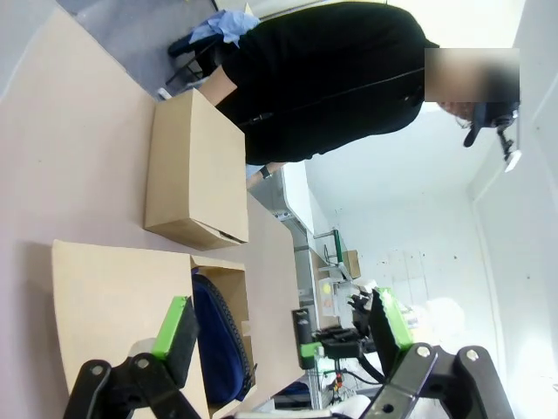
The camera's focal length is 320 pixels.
1. depth of the box at column 196, row 207
(in millimeters) Just the number.
450
2. In the real world, how long is the box at column 196, row 207, in millimeters? Just the number.
283
